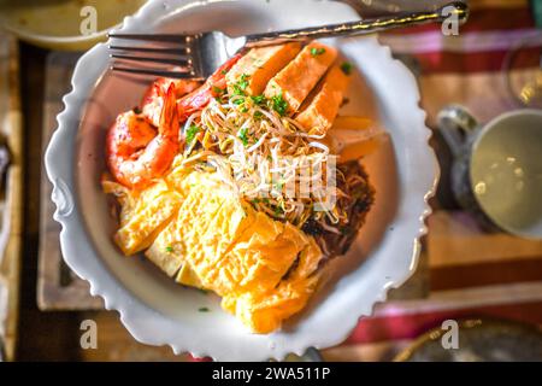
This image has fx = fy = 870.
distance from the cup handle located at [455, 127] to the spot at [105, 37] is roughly 9 inches
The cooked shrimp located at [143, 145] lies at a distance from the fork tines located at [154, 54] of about 2 inches.
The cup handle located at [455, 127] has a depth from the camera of 23 inches.
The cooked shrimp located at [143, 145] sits 20 inches from the camera.
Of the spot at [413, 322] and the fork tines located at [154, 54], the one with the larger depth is the spot at [413, 322].
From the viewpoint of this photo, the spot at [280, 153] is 18 inches away.
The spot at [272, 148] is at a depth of 18 inches.
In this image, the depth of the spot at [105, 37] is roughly 20 inches.
